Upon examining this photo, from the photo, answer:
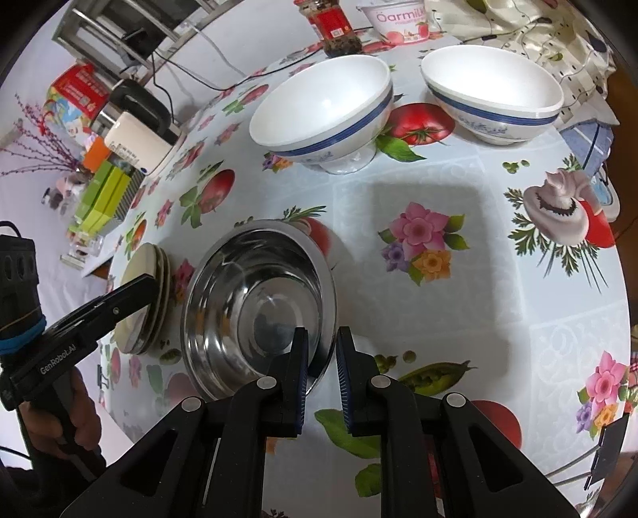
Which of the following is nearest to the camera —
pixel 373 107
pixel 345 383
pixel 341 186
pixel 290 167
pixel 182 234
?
pixel 345 383

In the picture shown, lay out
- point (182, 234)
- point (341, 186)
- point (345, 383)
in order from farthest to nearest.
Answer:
point (182, 234) > point (341, 186) > point (345, 383)

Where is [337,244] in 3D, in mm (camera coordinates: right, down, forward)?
(14, -19, 174)

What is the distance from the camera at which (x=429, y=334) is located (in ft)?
0.417

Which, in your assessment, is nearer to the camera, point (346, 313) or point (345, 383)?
point (345, 383)

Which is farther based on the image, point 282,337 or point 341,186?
point 341,186

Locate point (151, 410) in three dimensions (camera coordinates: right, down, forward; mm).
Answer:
(-211, 176, 219)

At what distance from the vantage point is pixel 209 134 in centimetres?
38.4

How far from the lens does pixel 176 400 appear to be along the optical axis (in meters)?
0.201

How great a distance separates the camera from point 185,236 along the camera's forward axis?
0.279m

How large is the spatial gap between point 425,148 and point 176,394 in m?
0.331

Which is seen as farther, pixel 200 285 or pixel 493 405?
pixel 200 285

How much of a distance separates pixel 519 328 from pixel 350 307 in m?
0.108

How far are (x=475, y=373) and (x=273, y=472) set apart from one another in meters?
0.155

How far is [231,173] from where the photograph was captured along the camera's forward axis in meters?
0.277

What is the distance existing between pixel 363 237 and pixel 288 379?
0.113m

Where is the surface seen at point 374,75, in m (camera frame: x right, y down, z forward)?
(0.042, -0.145, 0.136)

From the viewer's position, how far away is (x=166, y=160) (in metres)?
0.449

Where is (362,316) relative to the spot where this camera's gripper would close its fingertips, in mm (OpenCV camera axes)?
(26, -9, 20)

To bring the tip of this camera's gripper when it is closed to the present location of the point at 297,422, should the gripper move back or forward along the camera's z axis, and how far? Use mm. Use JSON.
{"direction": "back", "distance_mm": 64}

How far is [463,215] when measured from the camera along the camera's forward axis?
0.138 m

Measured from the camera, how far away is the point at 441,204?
0.147m

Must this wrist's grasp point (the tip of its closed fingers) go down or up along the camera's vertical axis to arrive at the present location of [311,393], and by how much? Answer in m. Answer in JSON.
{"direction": "down", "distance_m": 0.044}

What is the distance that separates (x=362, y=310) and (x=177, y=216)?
30.6 cm

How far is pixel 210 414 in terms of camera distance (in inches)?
2.57

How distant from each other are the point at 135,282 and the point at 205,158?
0.275 m

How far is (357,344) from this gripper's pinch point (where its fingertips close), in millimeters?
29
